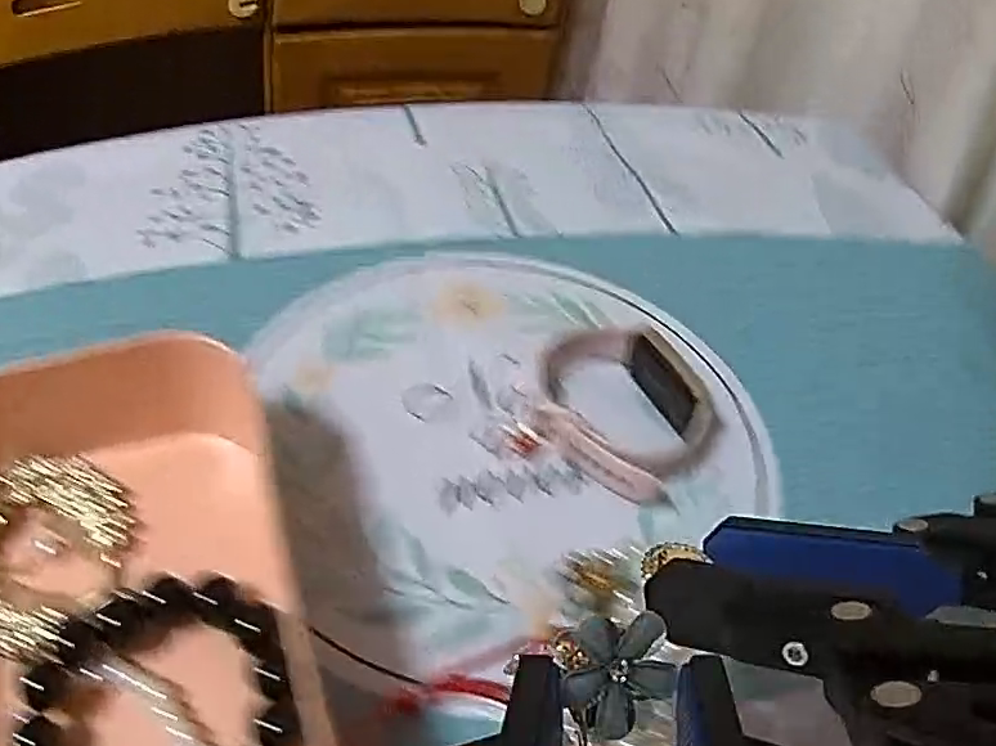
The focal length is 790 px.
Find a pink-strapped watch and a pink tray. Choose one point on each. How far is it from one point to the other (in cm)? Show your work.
Pink-strapped watch: pixel (656, 368), depth ≈ 29.0 cm
Pink tray: pixel (170, 391), depth ≈ 22.7 cm
Difference in the image plane ≈ 16.0 cm
Depth difference = 29.0 − 22.7 = 6.3 cm
Distance = √(difference in the image plane² + depth difference²) = √(16.0² + 6.3²) = 17.2 cm
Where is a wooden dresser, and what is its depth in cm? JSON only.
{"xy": [112, 1], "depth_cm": 59.0}
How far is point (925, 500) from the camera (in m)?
0.30
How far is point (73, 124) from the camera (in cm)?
67.9
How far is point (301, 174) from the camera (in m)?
0.35
